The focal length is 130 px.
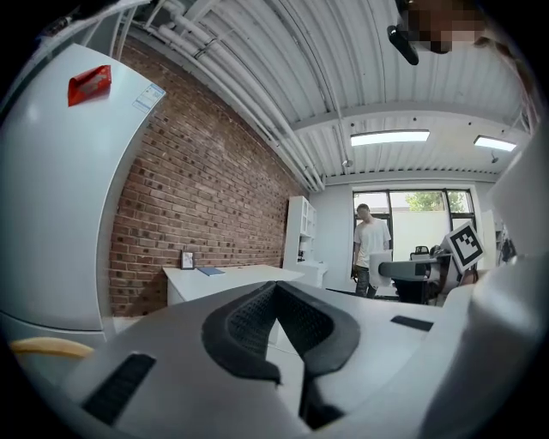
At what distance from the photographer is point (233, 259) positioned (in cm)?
135.4

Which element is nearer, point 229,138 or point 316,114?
point 229,138

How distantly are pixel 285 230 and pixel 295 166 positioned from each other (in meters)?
1.211

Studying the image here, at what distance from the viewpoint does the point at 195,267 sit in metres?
0.975

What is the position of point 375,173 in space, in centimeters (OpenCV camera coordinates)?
(245.0, -112.0, 257.7)

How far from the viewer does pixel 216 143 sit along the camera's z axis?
1139 mm

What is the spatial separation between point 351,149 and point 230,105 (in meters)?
2.178

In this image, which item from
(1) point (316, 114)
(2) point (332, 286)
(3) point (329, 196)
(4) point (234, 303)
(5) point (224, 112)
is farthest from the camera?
(3) point (329, 196)

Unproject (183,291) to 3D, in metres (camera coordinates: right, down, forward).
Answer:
(-0.457, 0.364, 0.523)

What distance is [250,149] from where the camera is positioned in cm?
154.6

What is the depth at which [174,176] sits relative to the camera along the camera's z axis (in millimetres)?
844

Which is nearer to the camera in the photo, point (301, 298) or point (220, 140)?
point (301, 298)

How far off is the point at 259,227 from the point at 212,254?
73.7 centimetres

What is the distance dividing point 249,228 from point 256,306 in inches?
59.54

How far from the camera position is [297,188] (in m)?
2.755

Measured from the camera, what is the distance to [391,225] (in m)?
2.477

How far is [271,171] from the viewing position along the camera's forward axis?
6.379 feet

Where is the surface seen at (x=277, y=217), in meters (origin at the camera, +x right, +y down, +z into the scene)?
(0.054, -0.038, 2.100)

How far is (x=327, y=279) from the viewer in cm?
273.3

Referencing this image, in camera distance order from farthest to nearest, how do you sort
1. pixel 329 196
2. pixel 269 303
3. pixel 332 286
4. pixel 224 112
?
pixel 329 196 → pixel 332 286 → pixel 224 112 → pixel 269 303

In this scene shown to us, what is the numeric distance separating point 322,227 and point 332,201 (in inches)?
27.62

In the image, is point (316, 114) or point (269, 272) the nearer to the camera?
point (269, 272)

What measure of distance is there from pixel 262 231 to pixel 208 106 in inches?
63.58
